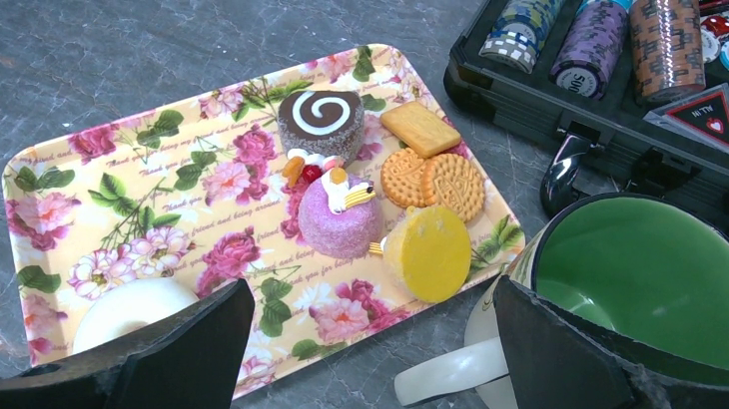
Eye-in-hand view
**Question:** Does the swirl cake near (x=319, y=118) have a width larger than 3 cm?
**Answer:** Yes.

**Question:** Do you think the green-lined mug near (x=655, y=279) or the pink cake near (x=343, y=218) is closer to the camera?
**Answer:** The green-lined mug, by the look of it.

**Question:** Could you estimate how far the yellow biscuit near (x=427, y=251) is from the camera?
**Answer:** Roughly 24.7 cm from the viewpoint.

**Question:** Tell me: the swirl cake near (x=319, y=118) or the white donut near (x=137, y=307), which is nearer the camera?
**Answer:** Looks like the white donut.

